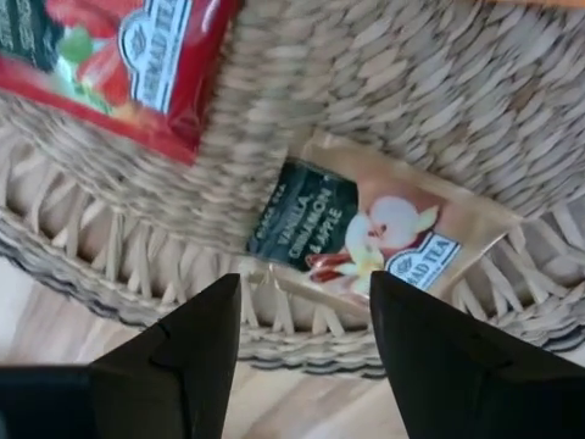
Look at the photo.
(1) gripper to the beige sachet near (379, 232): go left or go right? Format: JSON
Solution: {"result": "right"}
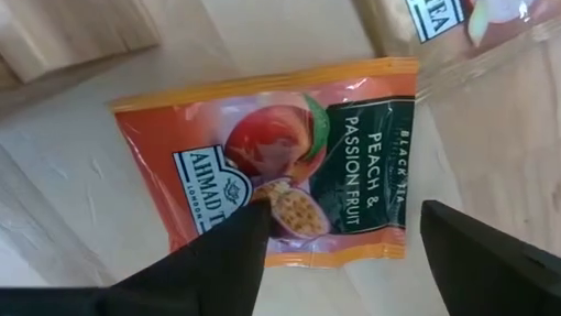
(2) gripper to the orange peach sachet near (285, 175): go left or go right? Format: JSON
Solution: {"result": "left"}
